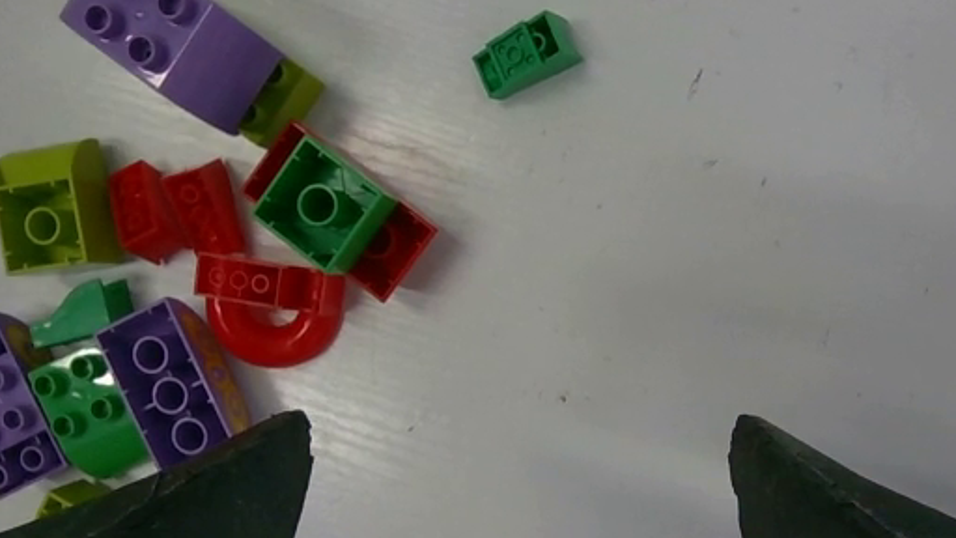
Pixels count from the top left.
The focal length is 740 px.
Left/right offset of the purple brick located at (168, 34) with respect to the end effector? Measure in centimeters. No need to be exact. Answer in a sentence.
The side offset from the fingertips to the purple brick located at (168, 34) works out to 11 cm to the left.
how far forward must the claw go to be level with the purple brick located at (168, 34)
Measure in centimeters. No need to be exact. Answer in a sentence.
Along the tool axis, the purple brick located at (168, 34) sits beyond the tool tip by 12 cm.
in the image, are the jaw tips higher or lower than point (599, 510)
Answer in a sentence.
In the image, the jaw tips appear higher than point (599, 510).
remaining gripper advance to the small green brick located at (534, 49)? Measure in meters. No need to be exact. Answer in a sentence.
The along-axis distance from the fingertips to the small green brick located at (534, 49) works out to 0.15 m.
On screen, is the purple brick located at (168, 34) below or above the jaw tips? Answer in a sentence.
In the image, the purple brick located at (168, 34) is above the jaw tips.
